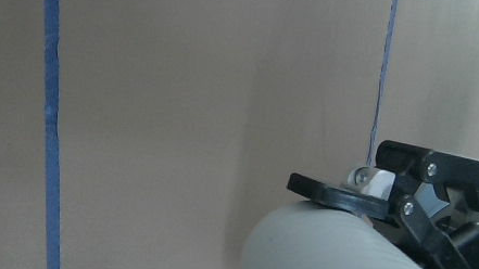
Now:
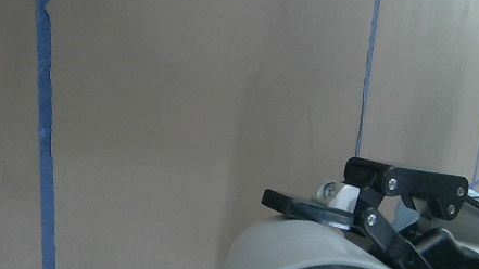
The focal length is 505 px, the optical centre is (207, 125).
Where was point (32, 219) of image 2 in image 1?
[36, 201]
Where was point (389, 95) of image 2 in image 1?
[406, 84]
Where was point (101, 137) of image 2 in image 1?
[109, 117]
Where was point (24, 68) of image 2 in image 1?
[30, 43]
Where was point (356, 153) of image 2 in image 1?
[371, 140]
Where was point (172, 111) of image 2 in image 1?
[183, 92]
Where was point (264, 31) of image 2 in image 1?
[280, 13]
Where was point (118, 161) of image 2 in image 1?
[127, 143]
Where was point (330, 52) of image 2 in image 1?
[347, 37]
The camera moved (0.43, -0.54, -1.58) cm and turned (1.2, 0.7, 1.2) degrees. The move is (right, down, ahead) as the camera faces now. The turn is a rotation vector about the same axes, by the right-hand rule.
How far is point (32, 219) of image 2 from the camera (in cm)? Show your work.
Match in image 1: (36, 201)
Lens distortion: small
Without the rotation = (36, 201) rotated by (-1.2, -0.7, -1.2) degrees = (30, 216)
Parallax in y = 216 - 219 = -3 px, too small to triangulate
Depth by eye ≈ 35.5 cm
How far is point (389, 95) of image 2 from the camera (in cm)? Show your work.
Match in image 1: (406, 84)
Lens distortion: small
Without the rotation = (406, 84) rotated by (-1.2, -0.7, -1.2) degrees = (398, 91)
Parallax in x = 398 - 389 = 9 px, too small to triangulate
Depth by eye ≈ 64.7 cm
